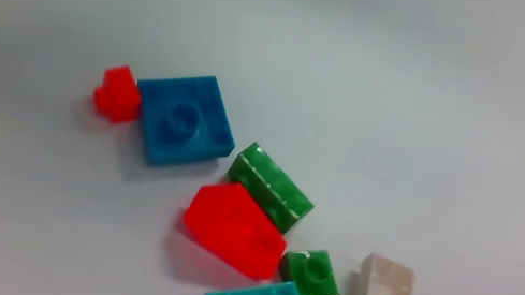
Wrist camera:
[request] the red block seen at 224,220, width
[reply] 22 millimeters
